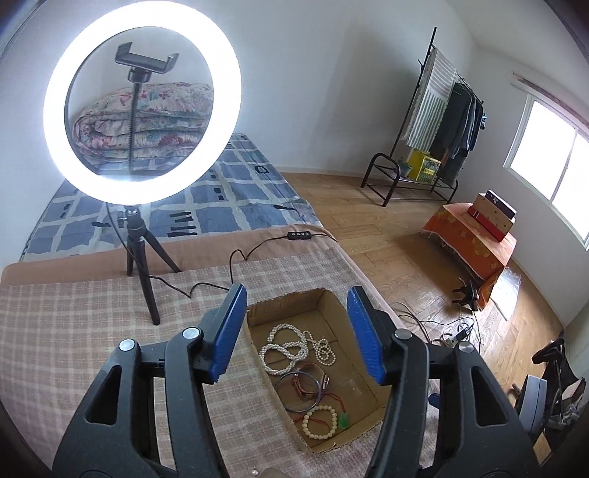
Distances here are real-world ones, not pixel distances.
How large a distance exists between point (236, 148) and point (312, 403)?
1.19m

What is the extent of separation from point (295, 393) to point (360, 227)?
1242 millimetres

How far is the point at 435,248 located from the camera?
4.920 ft

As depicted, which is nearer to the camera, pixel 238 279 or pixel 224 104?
pixel 224 104

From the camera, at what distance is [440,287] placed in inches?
44.84

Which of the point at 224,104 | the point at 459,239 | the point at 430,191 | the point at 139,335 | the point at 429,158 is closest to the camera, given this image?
the point at 224,104

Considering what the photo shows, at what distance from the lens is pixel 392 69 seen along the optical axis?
5.006 feet

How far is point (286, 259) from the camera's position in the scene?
0.55 meters

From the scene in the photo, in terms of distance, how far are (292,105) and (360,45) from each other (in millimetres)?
794

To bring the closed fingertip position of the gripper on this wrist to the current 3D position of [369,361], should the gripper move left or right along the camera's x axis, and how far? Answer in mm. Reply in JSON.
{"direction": "right", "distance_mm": 29}

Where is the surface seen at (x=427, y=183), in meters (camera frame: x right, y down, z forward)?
(1.369, -0.509, 2.042)

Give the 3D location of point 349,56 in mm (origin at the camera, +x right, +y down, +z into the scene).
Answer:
(419, -1369, 1335)

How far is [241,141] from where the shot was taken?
1286 mm

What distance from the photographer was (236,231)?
58.3 centimetres

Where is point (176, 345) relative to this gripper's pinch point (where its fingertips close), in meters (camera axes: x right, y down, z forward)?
(-0.042, 0.006, -0.065)

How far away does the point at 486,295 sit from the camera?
1.09m

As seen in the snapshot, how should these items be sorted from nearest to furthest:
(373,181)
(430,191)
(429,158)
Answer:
(429,158), (373,181), (430,191)

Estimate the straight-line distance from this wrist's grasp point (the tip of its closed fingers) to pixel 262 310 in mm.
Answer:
264

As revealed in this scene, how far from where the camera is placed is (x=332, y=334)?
1.315ft

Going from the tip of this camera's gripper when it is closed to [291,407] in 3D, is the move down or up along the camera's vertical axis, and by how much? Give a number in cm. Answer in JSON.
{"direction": "down", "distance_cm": 23.6}

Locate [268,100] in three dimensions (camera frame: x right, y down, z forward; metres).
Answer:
(-0.190, -0.910, 1.380)

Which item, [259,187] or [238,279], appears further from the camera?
[259,187]

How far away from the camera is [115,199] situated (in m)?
0.23

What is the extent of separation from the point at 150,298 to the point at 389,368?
38.8cm

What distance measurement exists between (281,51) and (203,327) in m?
1.65

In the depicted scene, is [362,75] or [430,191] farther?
[430,191]

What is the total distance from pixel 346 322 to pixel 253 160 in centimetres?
91.0
